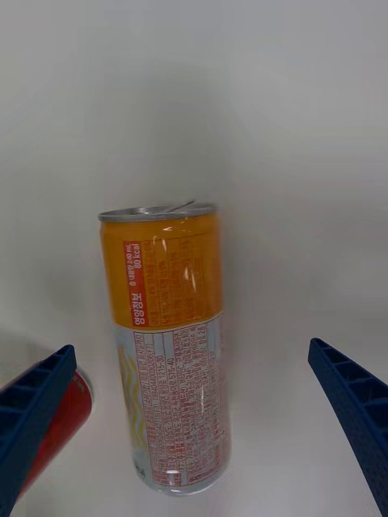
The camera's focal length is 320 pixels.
From the image, the width of the orange can is estimated at 4.5 centimeters.
In the real world, the longest dimension of the orange can is about 13.7 centimeters.
